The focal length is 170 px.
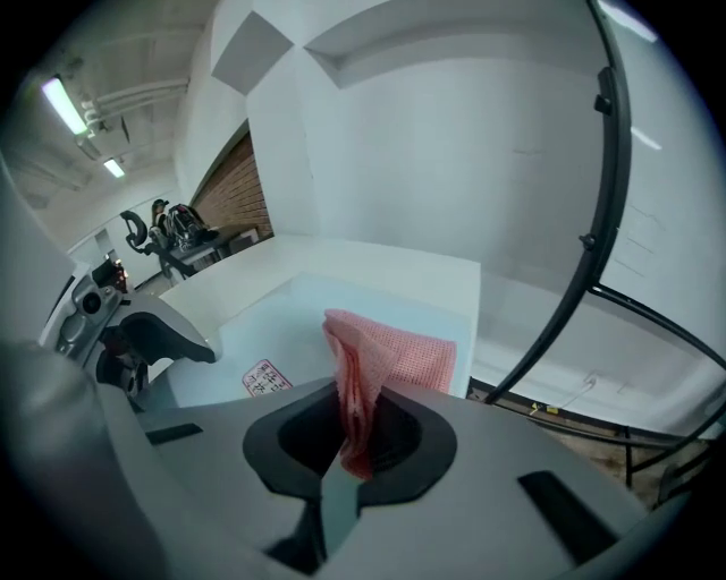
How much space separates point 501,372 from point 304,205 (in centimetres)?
113.1

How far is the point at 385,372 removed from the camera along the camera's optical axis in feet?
0.30

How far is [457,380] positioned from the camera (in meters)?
0.12

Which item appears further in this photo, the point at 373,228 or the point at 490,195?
the point at 373,228

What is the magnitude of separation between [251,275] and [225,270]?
6.41 inches

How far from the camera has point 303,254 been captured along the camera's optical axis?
492mm

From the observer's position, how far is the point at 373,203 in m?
0.61

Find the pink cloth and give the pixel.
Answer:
(396, 358)

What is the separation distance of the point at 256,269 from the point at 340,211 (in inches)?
14.77

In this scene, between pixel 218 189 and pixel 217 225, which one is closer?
pixel 218 189

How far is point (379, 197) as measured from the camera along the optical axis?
0.59 m

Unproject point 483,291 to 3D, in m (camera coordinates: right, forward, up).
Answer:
(0.432, 0.545, 0.001)

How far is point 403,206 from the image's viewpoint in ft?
1.84

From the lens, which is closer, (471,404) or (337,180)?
(471,404)

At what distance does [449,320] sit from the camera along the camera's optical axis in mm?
169

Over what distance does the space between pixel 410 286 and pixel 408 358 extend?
0.22 m

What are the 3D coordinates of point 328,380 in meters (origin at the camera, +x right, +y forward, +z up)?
(-0.021, 0.094, -0.052)

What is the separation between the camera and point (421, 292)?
0.29 meters
